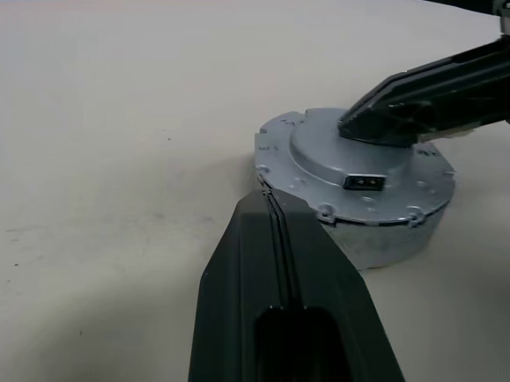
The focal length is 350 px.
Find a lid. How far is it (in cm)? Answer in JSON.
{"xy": [356, 179], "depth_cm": 14.3}
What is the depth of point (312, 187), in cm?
14.2
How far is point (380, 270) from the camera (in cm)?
15.4
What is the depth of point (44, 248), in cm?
15.6
